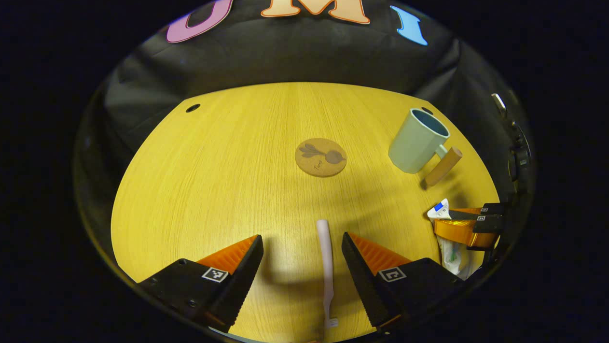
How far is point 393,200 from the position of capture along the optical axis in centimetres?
19.0

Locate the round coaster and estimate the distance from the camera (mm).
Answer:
(321, 157), 232 mm

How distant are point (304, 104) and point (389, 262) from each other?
37.9 cm

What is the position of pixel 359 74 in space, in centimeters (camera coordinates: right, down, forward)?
(20.0, -40.2, 43.0)

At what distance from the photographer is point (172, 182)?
193mm

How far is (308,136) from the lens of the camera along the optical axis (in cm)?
26.7

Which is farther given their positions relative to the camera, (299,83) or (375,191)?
(299,83)

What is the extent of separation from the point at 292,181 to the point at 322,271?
0.447ft

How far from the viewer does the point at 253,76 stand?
407mm

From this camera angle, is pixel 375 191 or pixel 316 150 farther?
pixel 316 150

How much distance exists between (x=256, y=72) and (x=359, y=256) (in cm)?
57.6

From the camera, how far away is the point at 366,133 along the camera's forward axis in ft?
0.924

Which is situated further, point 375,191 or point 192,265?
point 375,191

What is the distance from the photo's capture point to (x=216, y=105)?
1.173ft

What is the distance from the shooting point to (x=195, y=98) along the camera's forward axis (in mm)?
403

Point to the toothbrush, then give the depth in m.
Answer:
[326, 267], 0.135 m

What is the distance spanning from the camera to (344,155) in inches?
9.24

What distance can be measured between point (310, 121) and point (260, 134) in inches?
4.12

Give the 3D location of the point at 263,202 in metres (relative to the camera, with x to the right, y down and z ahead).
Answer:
(-0.051, 0.044, 0.186)
